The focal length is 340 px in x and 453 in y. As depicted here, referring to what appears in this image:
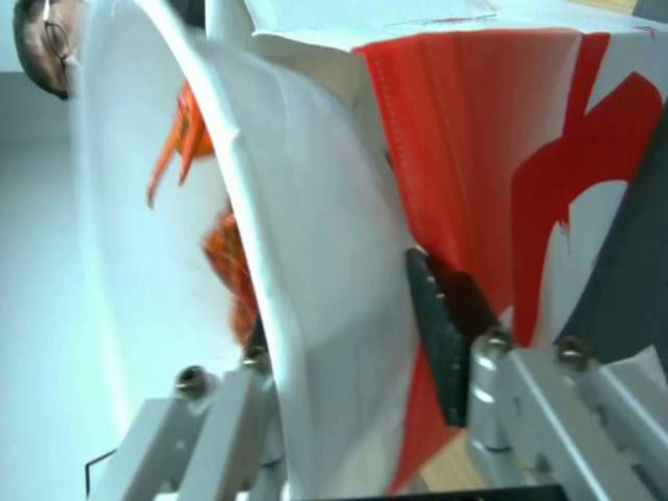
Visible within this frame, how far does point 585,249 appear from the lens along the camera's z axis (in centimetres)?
25.3

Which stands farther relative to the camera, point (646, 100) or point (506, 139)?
point (646, 100)

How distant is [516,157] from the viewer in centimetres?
16.8

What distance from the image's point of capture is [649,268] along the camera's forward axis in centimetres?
29.3

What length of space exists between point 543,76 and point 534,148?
2.6cm

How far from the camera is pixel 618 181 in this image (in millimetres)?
265

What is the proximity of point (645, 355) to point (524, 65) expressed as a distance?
0.876 feet

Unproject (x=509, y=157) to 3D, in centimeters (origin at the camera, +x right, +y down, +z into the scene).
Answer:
(8.4, -3.4, 16.3)

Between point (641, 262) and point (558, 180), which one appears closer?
point (558, 180)

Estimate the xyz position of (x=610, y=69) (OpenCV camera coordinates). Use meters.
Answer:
(0.163, -0.081, 0.202)

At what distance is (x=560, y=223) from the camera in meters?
0.214

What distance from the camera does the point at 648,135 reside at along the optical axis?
266 millimetres

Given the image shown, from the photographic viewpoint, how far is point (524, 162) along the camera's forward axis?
6.79 inches

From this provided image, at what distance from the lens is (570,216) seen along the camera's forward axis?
222mm

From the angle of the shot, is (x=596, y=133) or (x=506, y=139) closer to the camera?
(x=506, y=139)

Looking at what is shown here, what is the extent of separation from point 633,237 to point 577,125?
6.24 inches

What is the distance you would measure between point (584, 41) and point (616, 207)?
15.6 cm

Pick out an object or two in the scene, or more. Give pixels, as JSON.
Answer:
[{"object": "bag", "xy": [452, 153]}, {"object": "container wall", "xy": [327, 264]}]
